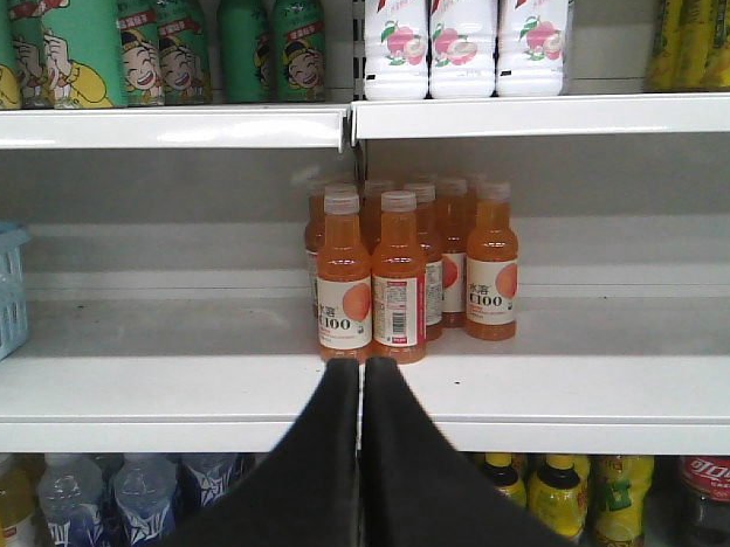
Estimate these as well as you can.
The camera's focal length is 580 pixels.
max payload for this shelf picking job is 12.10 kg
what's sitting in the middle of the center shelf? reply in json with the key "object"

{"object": "bottles of orange-colored drink"}

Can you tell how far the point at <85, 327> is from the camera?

About 79.6 cm from the camera.

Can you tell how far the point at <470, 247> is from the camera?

The depth is 72.0 cm.

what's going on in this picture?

a dark gripper is in front of white shelves stocked with various bottled and canned drinks.

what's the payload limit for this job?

the payload limit is 12.10 kg.

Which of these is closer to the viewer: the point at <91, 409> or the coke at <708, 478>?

The point at <91, 409>, by the look of it.

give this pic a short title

drinks on white store shelves

